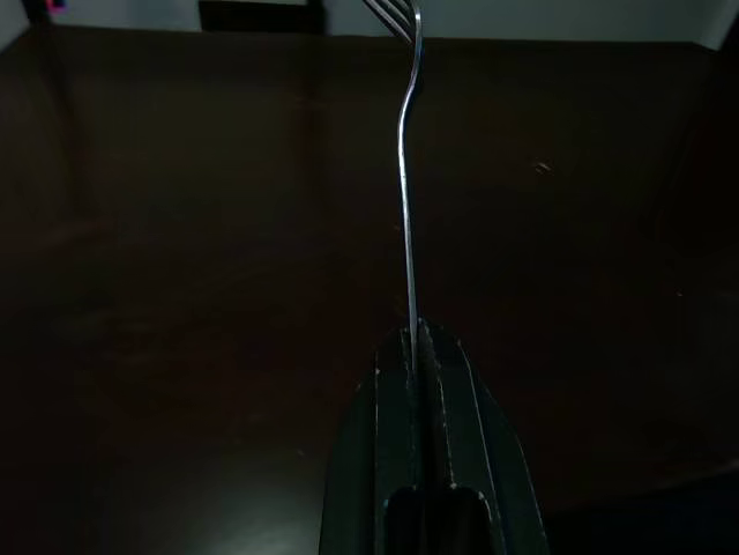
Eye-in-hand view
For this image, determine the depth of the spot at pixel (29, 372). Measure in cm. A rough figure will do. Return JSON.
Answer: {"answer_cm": 20}
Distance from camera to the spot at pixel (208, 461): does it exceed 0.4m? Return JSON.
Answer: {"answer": false}
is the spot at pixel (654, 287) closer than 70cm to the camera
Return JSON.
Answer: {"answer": true}
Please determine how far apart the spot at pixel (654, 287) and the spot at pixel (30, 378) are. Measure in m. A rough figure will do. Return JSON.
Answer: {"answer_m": 0.33}
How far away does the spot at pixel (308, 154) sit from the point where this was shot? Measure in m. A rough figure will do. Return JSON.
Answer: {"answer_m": 0.38}
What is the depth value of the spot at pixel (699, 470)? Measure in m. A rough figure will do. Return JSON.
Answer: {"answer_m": 0.19}
